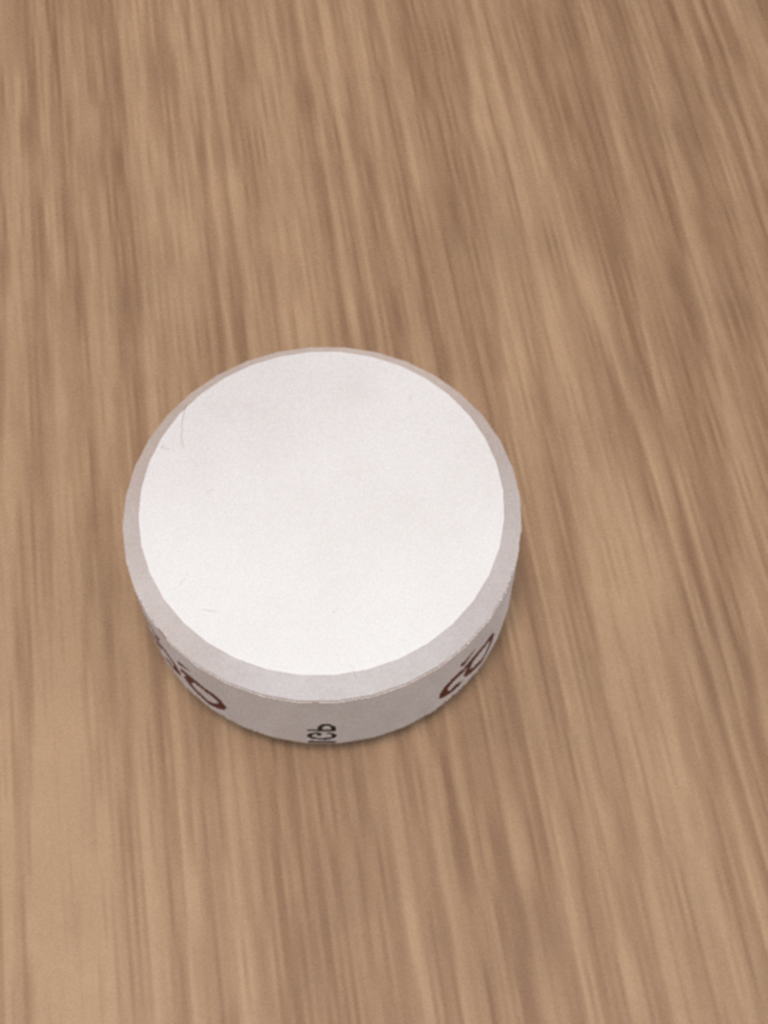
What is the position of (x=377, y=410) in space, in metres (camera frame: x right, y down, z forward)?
(-0.001, -0.022, 0.310)

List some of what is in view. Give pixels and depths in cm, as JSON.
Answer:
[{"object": "can", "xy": [323, 543], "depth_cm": 29.5}]

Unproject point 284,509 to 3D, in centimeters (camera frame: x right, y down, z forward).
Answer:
(-2.1, -0.1, 29.9)

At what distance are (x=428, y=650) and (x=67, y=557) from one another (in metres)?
0.10

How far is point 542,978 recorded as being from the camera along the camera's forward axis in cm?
28.9

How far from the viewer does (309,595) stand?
0.29m

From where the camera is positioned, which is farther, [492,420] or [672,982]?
[492,420]

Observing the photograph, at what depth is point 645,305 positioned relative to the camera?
1.200ft

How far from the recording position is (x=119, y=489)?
341 millimetres

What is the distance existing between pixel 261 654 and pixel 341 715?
0.072 feet

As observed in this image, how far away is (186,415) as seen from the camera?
0.31m

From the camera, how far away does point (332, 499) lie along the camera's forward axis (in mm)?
300

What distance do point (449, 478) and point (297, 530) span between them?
1.35 inches

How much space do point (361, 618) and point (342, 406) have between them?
0.166 ft

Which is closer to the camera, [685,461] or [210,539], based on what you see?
[210,539]

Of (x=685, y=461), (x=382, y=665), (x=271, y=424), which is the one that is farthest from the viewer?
(x=685, y=461)

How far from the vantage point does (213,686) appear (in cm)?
29.4

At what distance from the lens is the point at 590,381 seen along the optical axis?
13.98 inches
